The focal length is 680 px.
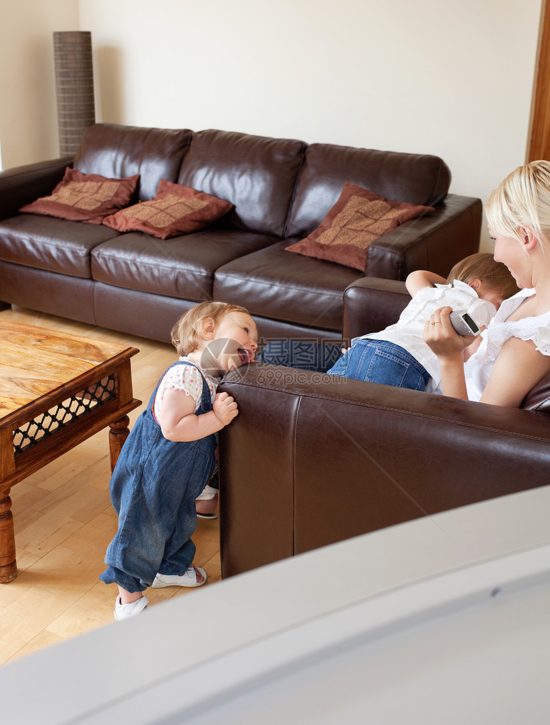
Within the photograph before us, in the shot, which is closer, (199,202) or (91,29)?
(199,202)

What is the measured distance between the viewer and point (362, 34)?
3584mm

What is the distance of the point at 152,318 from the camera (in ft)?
10.2

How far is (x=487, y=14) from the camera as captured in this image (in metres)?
3.28

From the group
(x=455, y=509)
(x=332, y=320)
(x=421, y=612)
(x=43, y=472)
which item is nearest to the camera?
(x=421, y=612)

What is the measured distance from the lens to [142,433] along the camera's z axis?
62.8 inches

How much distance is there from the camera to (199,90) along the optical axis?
163 inches

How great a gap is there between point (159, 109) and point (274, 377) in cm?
341

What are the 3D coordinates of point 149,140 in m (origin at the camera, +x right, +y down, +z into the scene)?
(-0.68, -1.20, 3.71)

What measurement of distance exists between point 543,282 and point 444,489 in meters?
0.45

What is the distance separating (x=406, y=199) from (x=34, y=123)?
2670 mm

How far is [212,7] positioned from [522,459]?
363 centimetres

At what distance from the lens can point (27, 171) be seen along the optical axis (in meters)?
3.67

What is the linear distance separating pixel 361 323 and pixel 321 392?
875mm

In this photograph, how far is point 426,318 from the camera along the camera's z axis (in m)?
1.75

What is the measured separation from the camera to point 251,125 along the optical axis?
405cm

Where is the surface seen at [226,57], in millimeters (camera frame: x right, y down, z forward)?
(-282, -1786, 3998)

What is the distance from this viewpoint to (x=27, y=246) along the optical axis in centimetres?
330

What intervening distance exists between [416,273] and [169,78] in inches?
113

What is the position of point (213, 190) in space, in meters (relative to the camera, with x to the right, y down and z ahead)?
(-0.31, -0.88, 3.50)

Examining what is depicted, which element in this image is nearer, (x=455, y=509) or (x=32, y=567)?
(x=455, y=509)

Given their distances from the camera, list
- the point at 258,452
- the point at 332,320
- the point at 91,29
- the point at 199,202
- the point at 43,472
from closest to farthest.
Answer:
the point at 258,452 < the point at 43,472 < the point at 332,320 < the point at 199,202 < the point at 91,29

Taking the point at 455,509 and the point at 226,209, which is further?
the point at 226,209
